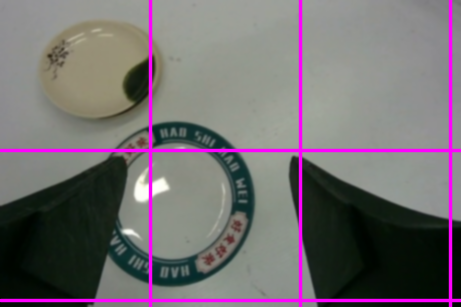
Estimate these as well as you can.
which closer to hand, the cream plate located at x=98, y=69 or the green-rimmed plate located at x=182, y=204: the green-rimmed plate
